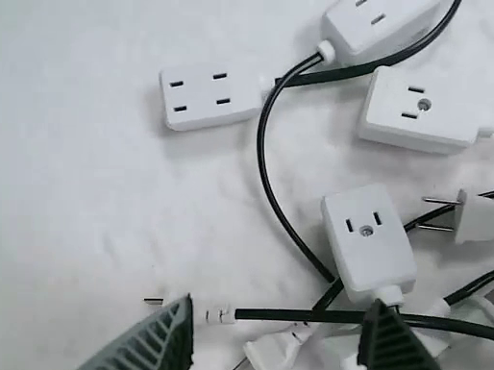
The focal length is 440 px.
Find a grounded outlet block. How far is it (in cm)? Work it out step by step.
Pixel: (367, 237)
Edge pixels: (336, 259), (406, 236)
Span in pixels = sqrt((406 - 336)^2 + (259 - 236)^2) = 74 px
Physical span: about 2.9 cm
Depth = focal length * physical span / span in pixels = 440 * 2.9 / 74 = 17.2 cm
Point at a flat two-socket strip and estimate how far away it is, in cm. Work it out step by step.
Pixel: (208, 96)
Edge pixels: (164, 101), (270, 87)
Span in pixels = sqrt((270 - 164)^2 + (101 - 87)^2) = 107 px
Physical span: about 4.9 cm
Depth = focal length * physical span / span in pixels = 440 * 4.9 / 107 = 20.1 cm
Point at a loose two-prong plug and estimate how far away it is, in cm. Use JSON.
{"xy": [270, 357], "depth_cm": 19.0}
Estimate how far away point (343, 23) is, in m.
0.191
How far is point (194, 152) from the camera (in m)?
0.205
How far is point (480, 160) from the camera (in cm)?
18.6
